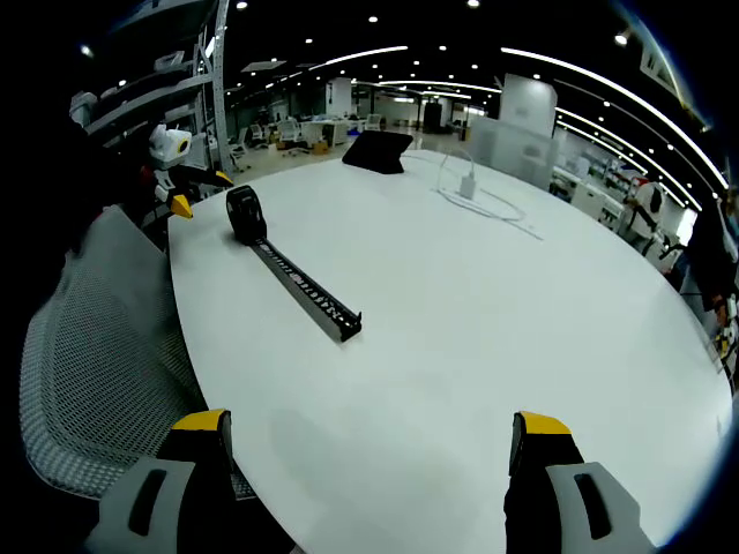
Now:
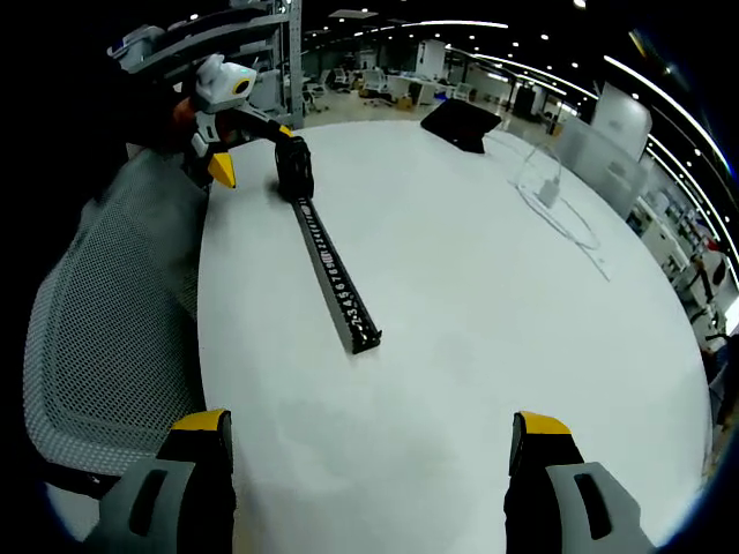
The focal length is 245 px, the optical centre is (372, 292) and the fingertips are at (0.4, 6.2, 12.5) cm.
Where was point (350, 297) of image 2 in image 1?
[325, 299]
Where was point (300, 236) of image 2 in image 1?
[266, 268]
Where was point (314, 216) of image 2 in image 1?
[274, 250]
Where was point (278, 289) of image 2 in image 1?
[258, 311]
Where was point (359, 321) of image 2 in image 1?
[339, 314]
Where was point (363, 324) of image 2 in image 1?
[343, 315]
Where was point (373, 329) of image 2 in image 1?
[352, 316]
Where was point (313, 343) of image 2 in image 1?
[302, 343]
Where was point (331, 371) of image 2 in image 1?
[326, 360]
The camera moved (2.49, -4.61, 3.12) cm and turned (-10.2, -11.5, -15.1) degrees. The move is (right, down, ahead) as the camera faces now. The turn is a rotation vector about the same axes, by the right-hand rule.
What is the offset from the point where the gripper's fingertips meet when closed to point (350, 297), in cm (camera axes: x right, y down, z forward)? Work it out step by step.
Match in image 1: (325, 299)
Lens distortion: small
Without the rotation = (325, 299) rotated by (10.2, 11.5, 15.1) degrees = (380, 250)
Parallax in y = 250 − 297 = -47 px
Pixels from centre = 250 − 292 = -42 px
Depth = (focal length × move down − pixels from centre × move ahead) ÷ parallax = (245 × (-4.61) − (-42) × 3.12) ÷ (-47) = (-1129.45 − (-131.04)) ÷ (-47) = -998.41 ÷ (-47) = 21.2 cm
Right of the camera = (x − centre x) × depth ÷ focal length = (350 − 372) × 21.2 ÷ 245 = -1.9 cm
Down from the camera = (y − centre y) × depth ÷ focal length = (297 − 292) × 21.2 ÷ 245 = 0.4 cm
Offset = (right, down, depth) − fingertips = (-1.9, 0.4, 21.2) − (0.4, 6.2, 12.5) = (-2.3, -5.8, 8.7) cm
Would closing now pinch that exact spot? no
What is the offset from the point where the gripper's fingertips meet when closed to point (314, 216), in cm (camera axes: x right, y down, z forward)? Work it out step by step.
Match in image 1: (274, 250)
Lens distortion: too large to triangulate
Depth by eye ≈ 28.3 cm
Right of the camera ≈ -7.1 cm
Down from the camera ≈ -9.3 cm
Offset = (right, down, depth) − fingertips = (-7.1, -9.3, 28.3) − (0.4, 6.2, 12.5) = (-7.5, -15.5, 15.8) cm
Would closing now pinch that exact spot? no
